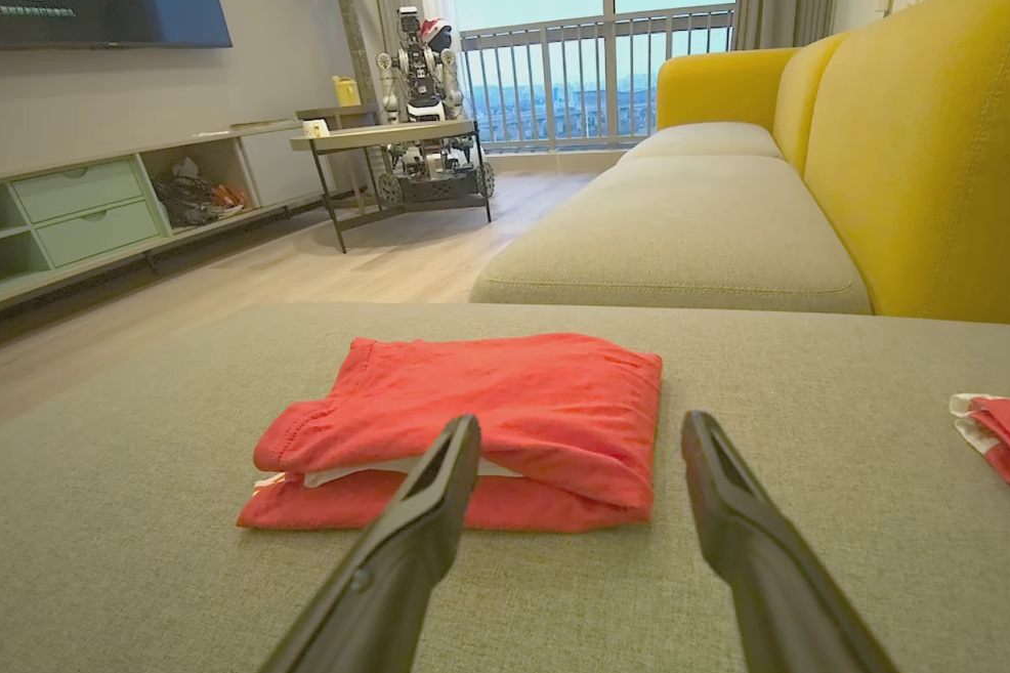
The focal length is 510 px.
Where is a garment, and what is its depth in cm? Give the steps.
Location: (555, 388)
Endpoints: (268, 429), (653, 433)
Span in the image = √((653 - 268)² + (433 - 429)²) = 385 px
Real span ≈ 20.5 cm
Depth = focal length × real span / span in the image = 510 × 20.5 / 385 = 27.2 cm
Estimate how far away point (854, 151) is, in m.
0.846
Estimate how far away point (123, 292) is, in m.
1.920
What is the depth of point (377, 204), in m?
2.867
